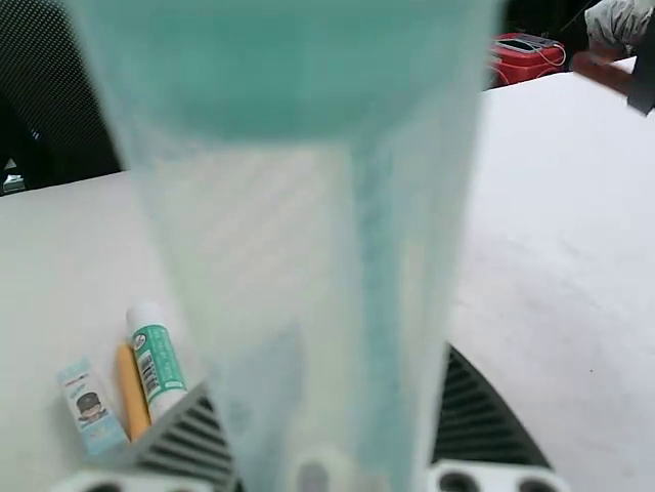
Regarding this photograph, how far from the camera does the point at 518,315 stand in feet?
0.879

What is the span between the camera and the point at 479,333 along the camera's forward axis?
25.8 centimetres

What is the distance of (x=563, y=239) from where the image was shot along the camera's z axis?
0.320 m

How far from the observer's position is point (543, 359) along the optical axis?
9.57 inches

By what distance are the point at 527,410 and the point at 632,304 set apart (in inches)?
4.14

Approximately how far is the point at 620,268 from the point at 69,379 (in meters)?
0.320

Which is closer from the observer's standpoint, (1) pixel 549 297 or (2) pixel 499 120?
(1) pixel 549 297

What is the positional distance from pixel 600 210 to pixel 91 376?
34.8 cm

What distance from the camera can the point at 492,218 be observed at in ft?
1.122

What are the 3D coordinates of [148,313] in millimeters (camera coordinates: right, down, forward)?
(-95, 35, 246)

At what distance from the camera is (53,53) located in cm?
51.2

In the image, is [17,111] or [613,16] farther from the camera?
[613,16]

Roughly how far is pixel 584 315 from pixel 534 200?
121 mm

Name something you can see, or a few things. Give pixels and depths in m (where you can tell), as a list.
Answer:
- glue stick (157, 359): 0.220 m
- pouch (298, 236)

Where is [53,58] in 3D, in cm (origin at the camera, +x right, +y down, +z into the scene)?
(-30.6, -20.9, 51.6)

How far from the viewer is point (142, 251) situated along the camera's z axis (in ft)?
1.047

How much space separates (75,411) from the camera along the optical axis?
20.4 centimetres

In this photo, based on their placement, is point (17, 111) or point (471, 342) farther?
point (17, 111)
